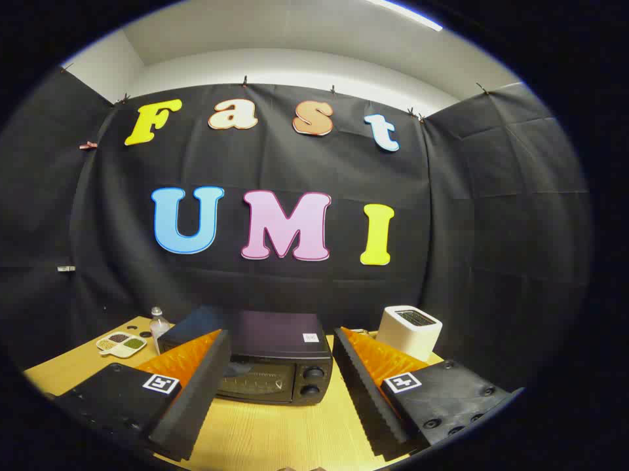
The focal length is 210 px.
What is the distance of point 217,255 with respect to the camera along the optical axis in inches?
31.12

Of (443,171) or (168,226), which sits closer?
(168,226)

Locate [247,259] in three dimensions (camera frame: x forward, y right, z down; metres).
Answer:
(0.819, -0.265, 0.109)

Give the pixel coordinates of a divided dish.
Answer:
(121, 344)

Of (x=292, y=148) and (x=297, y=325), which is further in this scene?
(x=292, y=148)

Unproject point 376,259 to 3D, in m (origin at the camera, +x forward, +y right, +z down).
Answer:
(0.951, 0.286, 0.122)

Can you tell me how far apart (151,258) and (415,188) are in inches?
51.92

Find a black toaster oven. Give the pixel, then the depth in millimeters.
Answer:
(275, 357), 297 millimeters

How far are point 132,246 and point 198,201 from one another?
37.7cm

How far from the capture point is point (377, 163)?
3.258 feet

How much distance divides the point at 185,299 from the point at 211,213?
0.431m

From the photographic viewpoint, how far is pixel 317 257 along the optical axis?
2.903ft

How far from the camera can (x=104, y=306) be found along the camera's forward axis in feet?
1.920

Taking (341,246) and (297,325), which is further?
(341,246)

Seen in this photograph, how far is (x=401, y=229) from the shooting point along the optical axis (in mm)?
996

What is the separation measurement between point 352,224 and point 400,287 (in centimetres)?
44.0

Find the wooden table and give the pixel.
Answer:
(261, 438)

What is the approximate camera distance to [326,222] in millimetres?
908

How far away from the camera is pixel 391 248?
976 millimetres

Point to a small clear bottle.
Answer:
(158, 325)

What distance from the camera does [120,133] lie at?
0.642 meters

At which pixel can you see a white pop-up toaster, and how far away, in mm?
[409, 331], 490 mm
